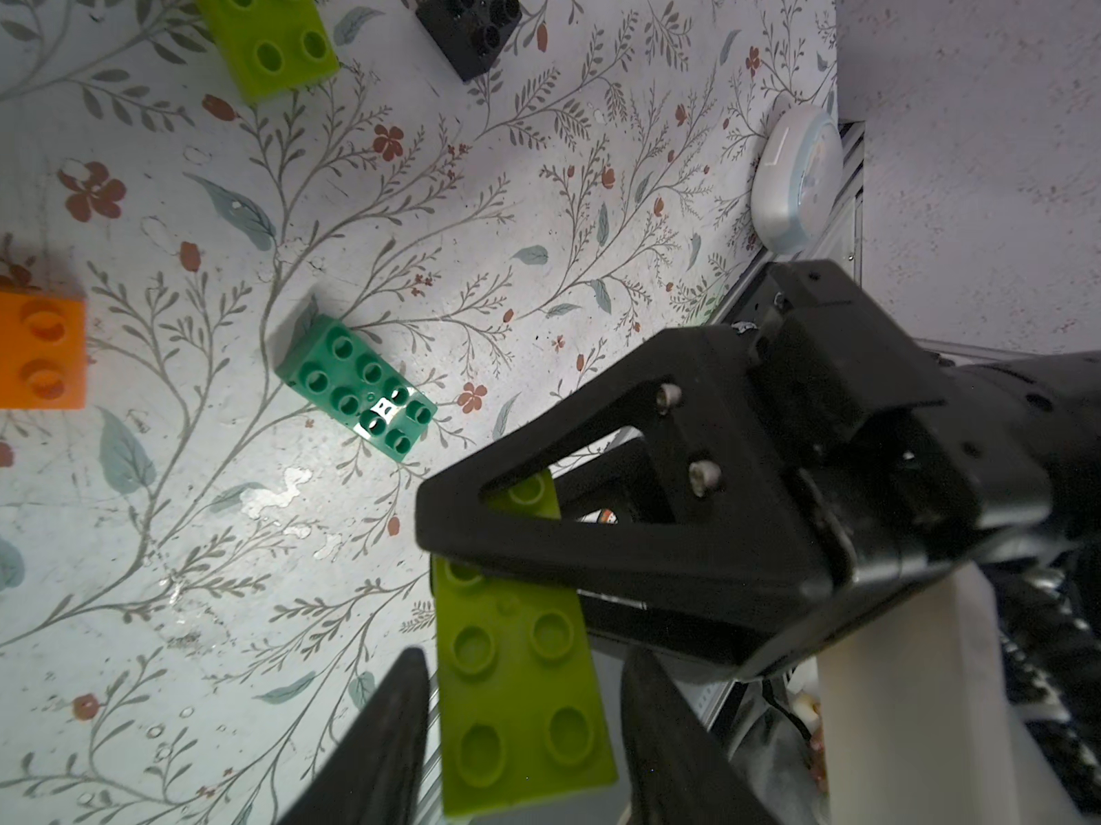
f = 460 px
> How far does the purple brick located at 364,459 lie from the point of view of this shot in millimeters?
Not visible
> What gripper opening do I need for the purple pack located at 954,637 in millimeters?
Not in the image
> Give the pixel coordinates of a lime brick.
517,743
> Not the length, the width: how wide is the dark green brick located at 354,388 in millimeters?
32
